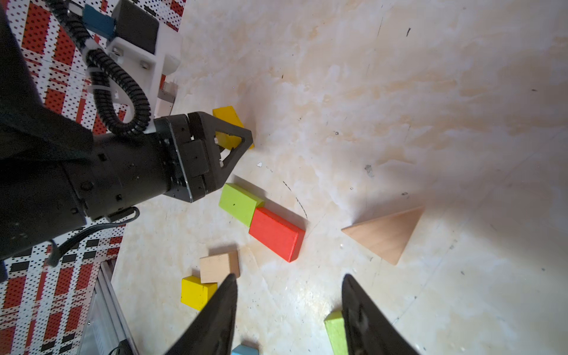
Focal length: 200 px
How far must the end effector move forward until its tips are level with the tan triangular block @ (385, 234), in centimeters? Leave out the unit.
4.1
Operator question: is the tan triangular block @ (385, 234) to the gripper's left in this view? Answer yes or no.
No.
